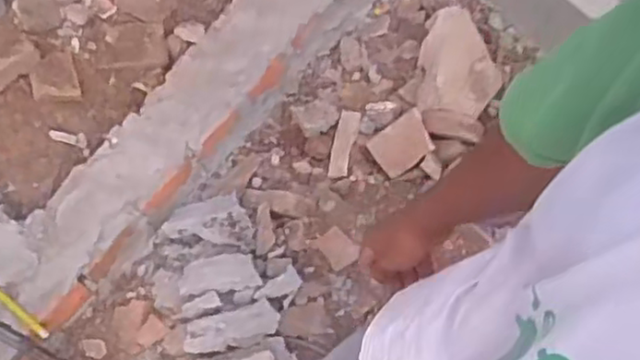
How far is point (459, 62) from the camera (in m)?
1.488
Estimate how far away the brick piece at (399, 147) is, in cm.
146.4
